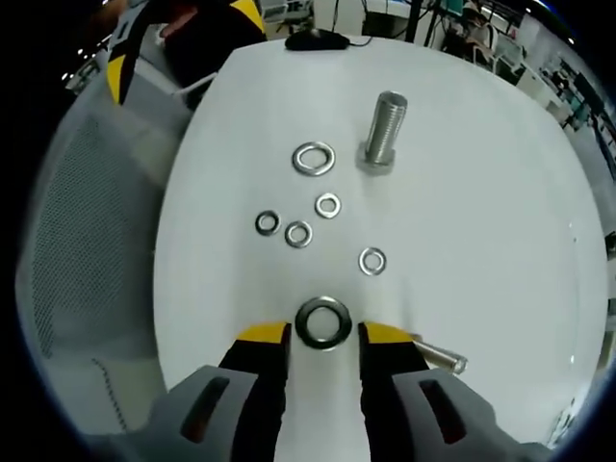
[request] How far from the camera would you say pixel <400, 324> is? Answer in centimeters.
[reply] roughly 12.0 cm
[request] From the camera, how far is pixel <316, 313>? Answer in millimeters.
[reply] roughly 126 mm
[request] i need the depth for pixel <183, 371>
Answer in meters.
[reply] roughly 0.114 m
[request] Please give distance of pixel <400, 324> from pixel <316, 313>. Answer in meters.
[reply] roughly 0.058 m
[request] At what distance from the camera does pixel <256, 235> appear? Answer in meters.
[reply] roughly 0.144 m
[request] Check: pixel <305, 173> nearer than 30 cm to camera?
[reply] yes
